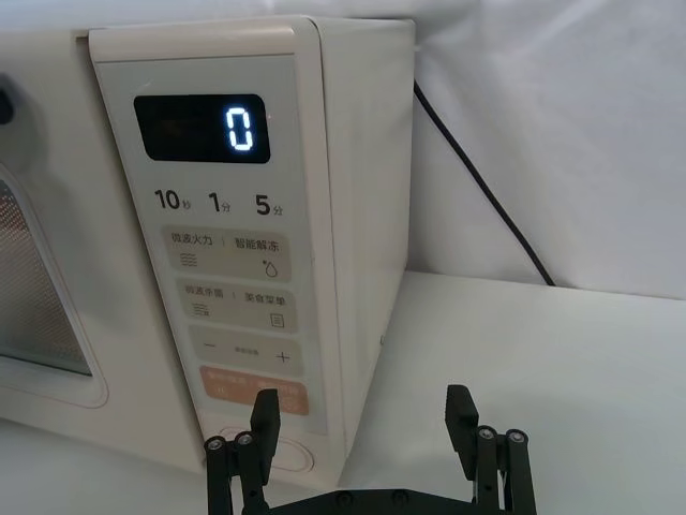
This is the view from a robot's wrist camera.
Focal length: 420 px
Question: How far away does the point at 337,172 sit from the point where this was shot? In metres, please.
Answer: About 0.172 metres.

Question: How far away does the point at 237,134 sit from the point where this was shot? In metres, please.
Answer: About 0.151 metres.

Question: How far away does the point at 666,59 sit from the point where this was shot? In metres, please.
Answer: About 0.320 metres.

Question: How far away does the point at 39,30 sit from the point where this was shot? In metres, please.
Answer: About 0.158 metres.

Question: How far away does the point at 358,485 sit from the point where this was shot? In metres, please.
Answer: About 0.263 metres.

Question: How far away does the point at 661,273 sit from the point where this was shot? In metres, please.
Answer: About 0.405 metres.

